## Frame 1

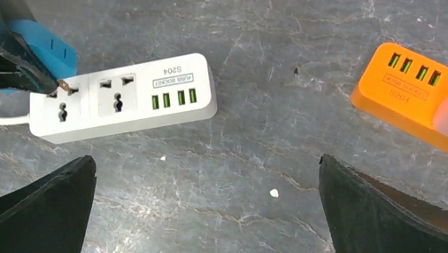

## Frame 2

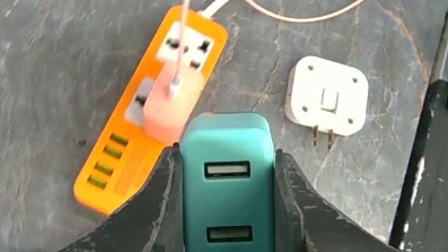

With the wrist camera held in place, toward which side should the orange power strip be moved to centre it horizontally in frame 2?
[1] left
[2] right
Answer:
2
